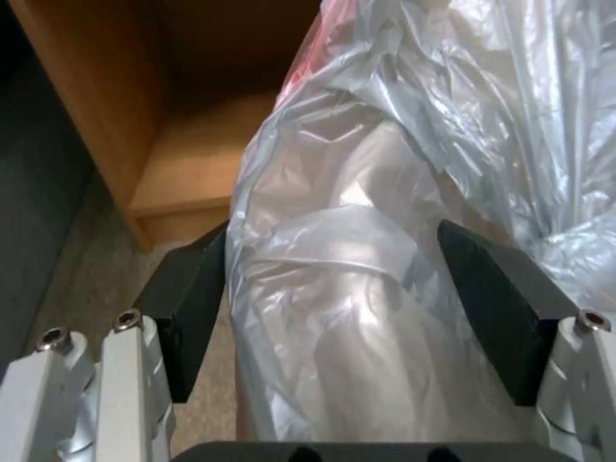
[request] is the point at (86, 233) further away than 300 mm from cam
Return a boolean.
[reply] True
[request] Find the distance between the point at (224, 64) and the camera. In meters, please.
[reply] 0.601 m.
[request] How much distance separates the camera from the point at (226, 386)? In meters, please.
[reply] 0.358 m.
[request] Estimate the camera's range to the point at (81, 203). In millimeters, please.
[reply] 517 mm.
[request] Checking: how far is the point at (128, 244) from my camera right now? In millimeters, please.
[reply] 468 mm.
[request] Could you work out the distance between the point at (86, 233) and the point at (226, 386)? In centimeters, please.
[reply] 31.2 cm.
